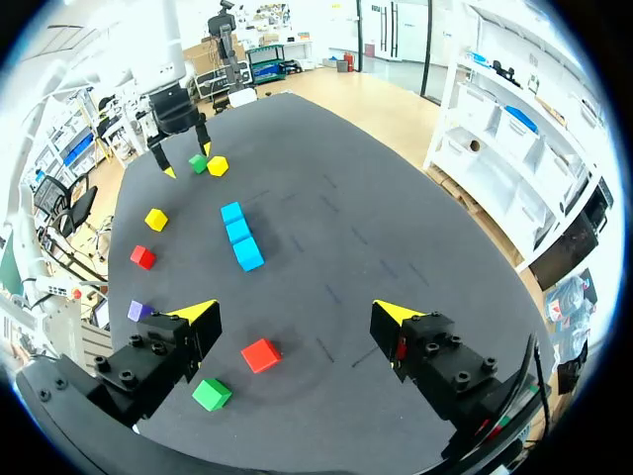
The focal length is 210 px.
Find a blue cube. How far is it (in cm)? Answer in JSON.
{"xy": [247, 252], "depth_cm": 26.6}
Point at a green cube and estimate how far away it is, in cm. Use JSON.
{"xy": [212, 393], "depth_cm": 16.1}
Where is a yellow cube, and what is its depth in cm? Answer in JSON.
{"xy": [156, 218], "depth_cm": 32.5}
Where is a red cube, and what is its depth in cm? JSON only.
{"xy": [260, 355], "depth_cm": 19.0}
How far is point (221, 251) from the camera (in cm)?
30.4
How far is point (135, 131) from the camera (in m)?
2.009
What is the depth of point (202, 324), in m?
0.085
